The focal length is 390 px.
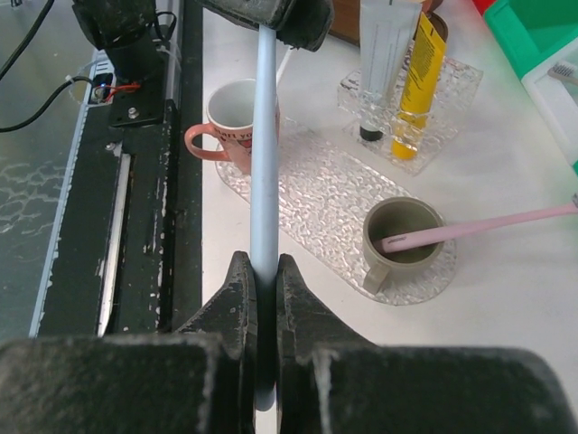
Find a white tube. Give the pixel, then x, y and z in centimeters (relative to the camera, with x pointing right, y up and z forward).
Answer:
(384, 54), at (8.4, 14.4, 34.9)

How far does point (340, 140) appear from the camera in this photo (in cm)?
45.3

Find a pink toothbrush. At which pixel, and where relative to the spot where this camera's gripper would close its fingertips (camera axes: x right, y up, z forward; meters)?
(510, 217), offset (0.167, 0.017, 0.135)

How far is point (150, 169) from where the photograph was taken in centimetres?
45.5

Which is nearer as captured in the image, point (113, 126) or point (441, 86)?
point (441, 86)

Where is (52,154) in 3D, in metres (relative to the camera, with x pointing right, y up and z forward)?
(-0.298, 0.079, 0.475)

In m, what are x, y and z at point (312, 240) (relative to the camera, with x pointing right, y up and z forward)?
(0.023, -0.023, 0.392)

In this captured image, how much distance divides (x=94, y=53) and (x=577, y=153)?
63.1 cm

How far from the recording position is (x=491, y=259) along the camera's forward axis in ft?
1.211

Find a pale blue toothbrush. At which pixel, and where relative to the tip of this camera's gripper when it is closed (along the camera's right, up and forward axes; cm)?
(265, 163), offset (0.0, 3.4, -2.4)

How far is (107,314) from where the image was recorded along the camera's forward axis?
1.198ft

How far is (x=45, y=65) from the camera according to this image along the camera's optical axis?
571 mm

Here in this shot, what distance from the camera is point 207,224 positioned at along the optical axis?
0.412 m

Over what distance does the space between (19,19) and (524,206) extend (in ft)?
2.661

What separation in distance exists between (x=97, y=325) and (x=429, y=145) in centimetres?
39.2

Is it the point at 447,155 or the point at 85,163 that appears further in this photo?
the point at 85,163

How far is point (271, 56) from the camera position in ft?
0.427

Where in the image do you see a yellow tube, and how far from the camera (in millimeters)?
(420, 81), 338 millimeters

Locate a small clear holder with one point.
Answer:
(461,81)

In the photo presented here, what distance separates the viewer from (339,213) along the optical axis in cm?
40.5

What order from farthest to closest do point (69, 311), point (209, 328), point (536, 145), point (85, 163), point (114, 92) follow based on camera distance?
1. point (114, 92)
2. point (85, 163)
3. point (536, 145)
4. point (69, 311)
5. point (209, 328)

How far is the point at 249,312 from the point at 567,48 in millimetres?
477

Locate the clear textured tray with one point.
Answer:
(321,194)
